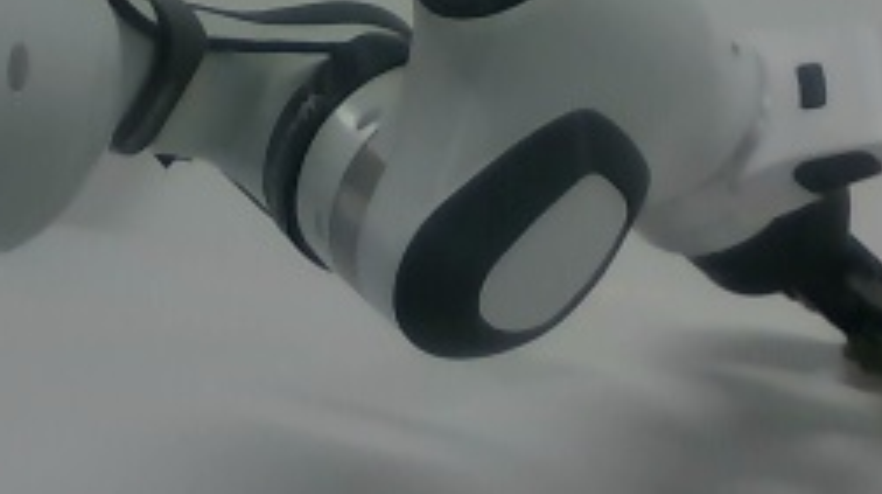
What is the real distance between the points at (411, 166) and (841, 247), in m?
0.224
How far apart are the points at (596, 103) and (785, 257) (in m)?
0.153
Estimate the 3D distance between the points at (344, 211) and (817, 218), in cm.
21.3
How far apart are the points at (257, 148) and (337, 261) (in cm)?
6.3
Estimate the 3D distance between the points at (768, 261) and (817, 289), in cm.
5.7
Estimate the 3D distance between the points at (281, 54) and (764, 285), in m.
0.231
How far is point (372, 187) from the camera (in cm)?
80.1
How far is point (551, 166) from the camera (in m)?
0.777
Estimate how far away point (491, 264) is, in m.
0.774
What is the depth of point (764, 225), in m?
0.874
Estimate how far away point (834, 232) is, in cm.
89.1
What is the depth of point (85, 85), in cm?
66.8
